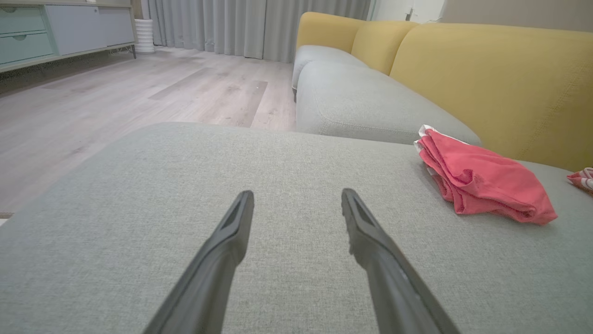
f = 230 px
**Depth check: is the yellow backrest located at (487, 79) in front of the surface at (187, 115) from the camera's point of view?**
yes

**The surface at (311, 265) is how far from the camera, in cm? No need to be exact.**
20 cm

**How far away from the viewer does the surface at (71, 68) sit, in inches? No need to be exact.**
73 in

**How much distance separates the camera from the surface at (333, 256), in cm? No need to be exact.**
21 cm

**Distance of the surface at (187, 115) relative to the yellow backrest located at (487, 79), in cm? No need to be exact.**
144 cm

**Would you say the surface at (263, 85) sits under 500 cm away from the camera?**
yes

